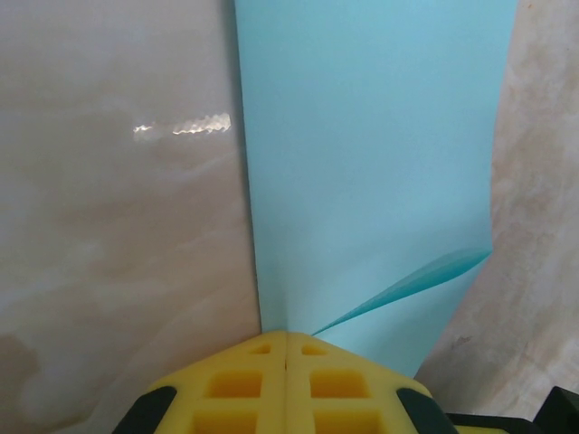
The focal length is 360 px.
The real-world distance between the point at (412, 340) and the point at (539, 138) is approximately 0.096 meters.
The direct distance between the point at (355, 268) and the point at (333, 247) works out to 0.011 meters.
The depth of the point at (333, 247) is 0.095 meters.
